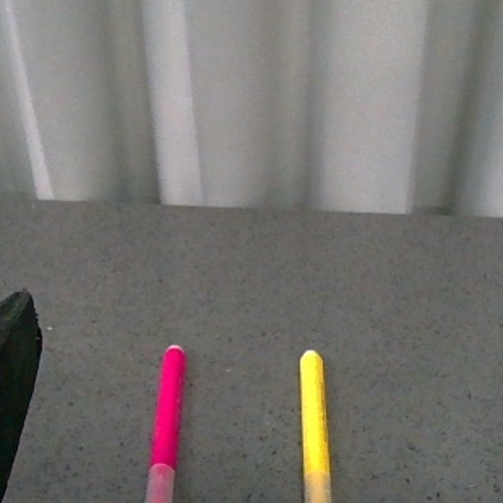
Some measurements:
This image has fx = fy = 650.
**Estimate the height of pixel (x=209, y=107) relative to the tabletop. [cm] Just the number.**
11.0

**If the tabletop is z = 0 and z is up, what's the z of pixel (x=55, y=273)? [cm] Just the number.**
0.0

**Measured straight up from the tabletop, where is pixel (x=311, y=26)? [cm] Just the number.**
17.9

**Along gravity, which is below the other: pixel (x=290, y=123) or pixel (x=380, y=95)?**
pixel (x=290, y=123)

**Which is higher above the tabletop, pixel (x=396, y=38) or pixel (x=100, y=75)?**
pixel (x=396, y=38)

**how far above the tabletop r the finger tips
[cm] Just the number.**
28.5

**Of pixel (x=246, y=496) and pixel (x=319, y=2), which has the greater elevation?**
pixel (x=319, y=2)

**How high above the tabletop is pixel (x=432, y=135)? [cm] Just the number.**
7.0

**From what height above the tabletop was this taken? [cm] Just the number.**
35.3

